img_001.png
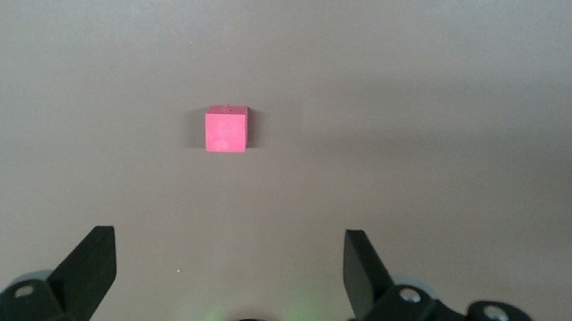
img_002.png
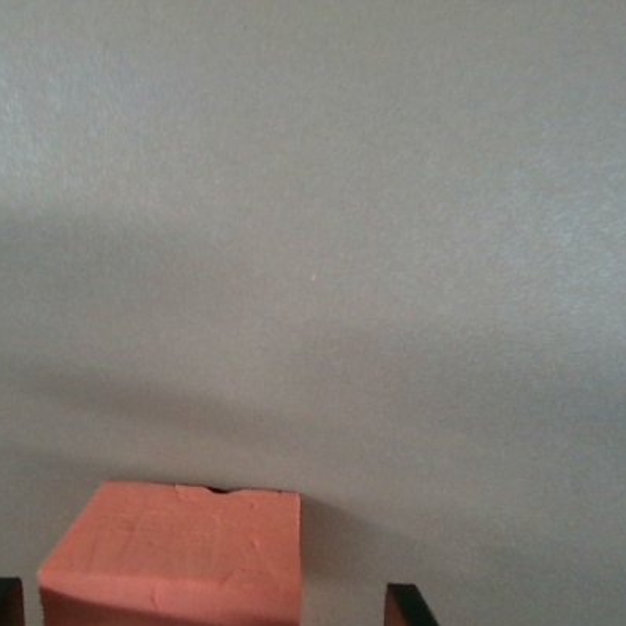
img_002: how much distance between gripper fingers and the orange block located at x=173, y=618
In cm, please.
Roughly 3.3 cm.

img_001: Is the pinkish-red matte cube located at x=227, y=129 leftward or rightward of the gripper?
Left.

